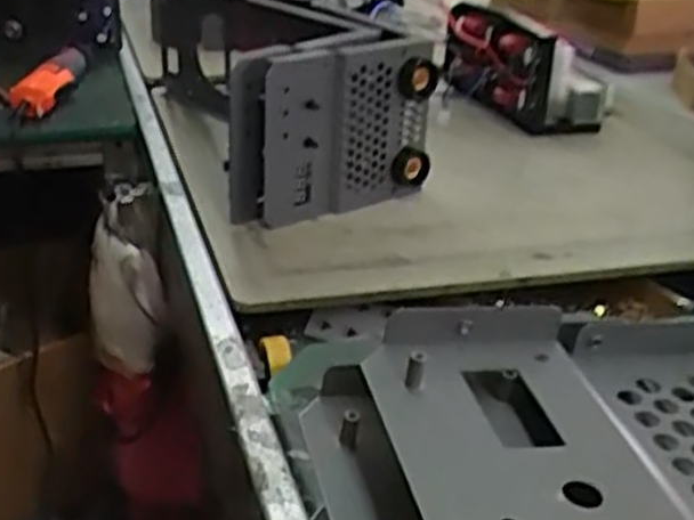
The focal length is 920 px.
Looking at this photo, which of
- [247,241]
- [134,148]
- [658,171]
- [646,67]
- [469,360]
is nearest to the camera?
[469,360]

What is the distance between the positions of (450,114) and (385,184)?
26.9cm

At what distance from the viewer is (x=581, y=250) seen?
81.5 centimetres

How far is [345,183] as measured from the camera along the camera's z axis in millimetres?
876

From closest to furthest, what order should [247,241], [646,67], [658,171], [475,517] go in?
[475,517]
[247,241]
[658,171]
[646,67]

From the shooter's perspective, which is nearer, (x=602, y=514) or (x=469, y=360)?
(x=602, y=514)

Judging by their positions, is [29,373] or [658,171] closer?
[658,171]

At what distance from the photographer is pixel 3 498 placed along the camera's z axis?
1.28 metres

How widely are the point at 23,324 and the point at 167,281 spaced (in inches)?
29.17

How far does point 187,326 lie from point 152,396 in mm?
130

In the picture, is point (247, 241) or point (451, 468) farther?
point (247, 241)

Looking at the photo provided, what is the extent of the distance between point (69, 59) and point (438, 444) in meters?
1.16

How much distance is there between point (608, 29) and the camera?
130.2 cm

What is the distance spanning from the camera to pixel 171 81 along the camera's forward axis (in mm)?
1232

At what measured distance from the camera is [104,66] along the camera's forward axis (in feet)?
4.46

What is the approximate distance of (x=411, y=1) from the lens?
190.5 centimetres

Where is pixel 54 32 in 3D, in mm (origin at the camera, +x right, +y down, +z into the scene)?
(-440, -343, 1359)

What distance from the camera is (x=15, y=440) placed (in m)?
1.26

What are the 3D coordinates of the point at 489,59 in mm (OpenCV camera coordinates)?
(179, -253, 1169)

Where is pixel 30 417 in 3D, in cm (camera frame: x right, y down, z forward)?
(-43.8, 21.9, 125.0)

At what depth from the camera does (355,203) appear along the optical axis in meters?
0.90

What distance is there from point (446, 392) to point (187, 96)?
0.98 meters

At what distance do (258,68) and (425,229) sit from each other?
211 mm
